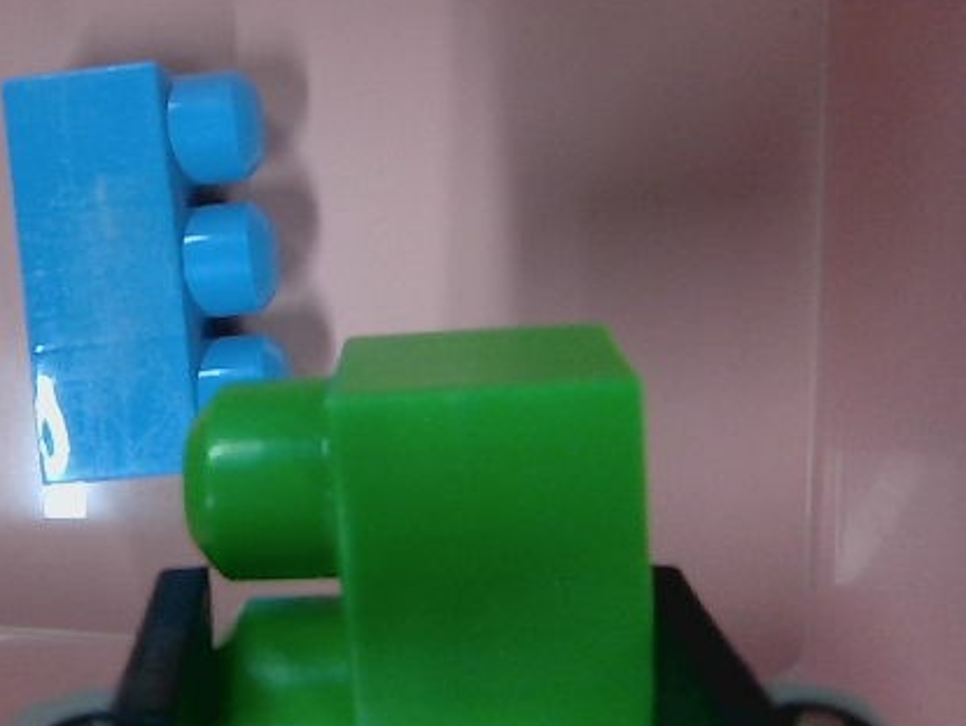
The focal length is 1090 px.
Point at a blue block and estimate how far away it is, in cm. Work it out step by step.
Pixel: (131, 264)
Edge pixels: (128, 67), (170, 473)
Size in pixels = sqrt((170 - 128)^2 + (473 - 67)^2) = 408 px
Physical size ≈ 9.4 cm
Distance from the camera = focal length * physical size / size in pixels = 1090 * 9.4 / 408 = 25.1 cm
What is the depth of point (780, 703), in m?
0.116
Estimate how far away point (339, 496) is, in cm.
13.3
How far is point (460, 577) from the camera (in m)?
0.131
